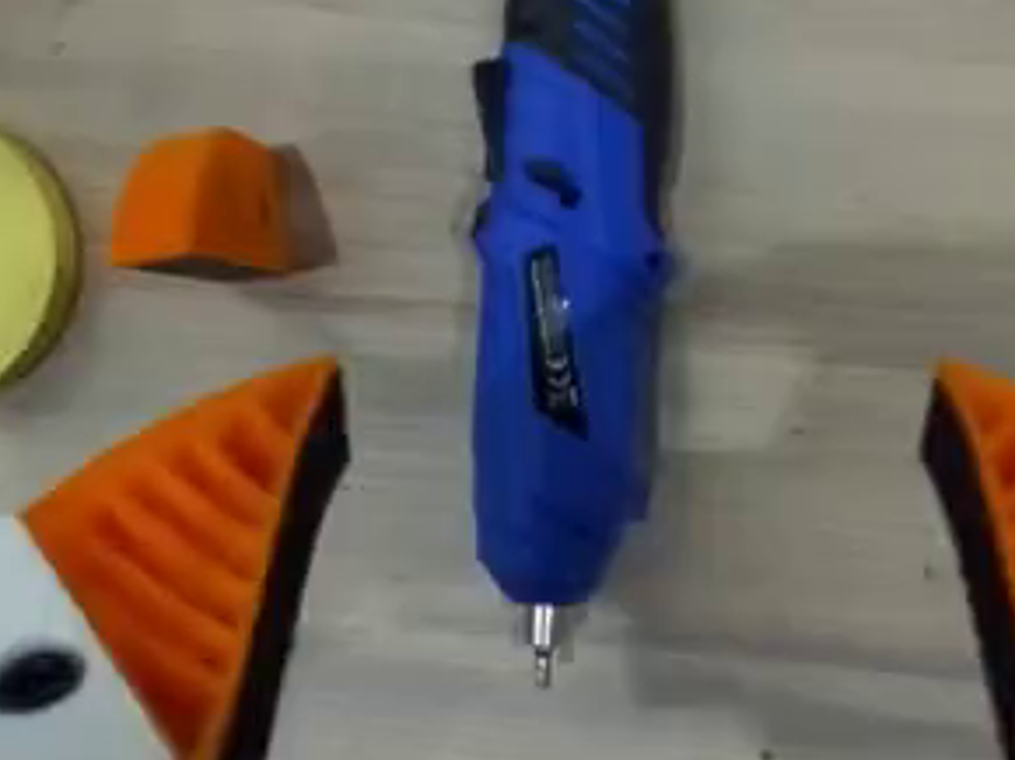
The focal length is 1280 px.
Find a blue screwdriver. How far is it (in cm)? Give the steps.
Pixel: (575, 85)
Edge pixels: (484, 274), (670, 274)
Span in the image = 670 - 484 = 186 px
Physical span ~ 5.1 cm
Distance from the camera = focal length * physical span / span in the image = 1280 * 5.1 / 186 = 35.1 cm
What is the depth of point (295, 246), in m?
0.388
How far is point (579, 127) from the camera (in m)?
0.346
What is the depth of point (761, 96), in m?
0.383
